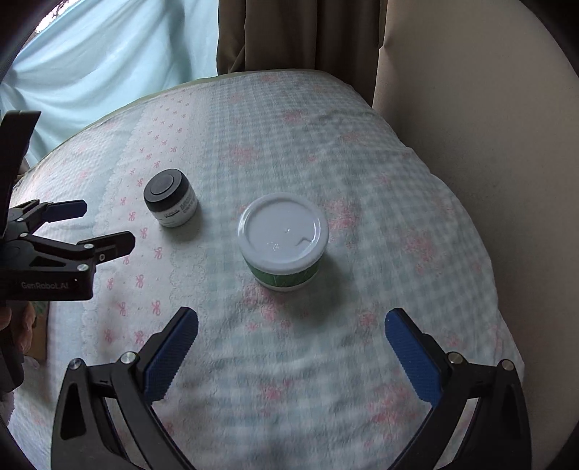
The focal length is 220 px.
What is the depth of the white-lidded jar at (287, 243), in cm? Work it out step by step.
True size ≈ 6.6 cm
Opposite edges: (238, 224), (321, 256)
Size in pixels = √((321 − 238)² + (256 − 224)²) = 89 px
Depth = focal length × true size / size in pixels = 220 × 6.6 / 89 = 16.3 cm
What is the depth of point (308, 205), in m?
0.173
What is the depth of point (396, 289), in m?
0.189
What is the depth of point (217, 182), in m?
0.255
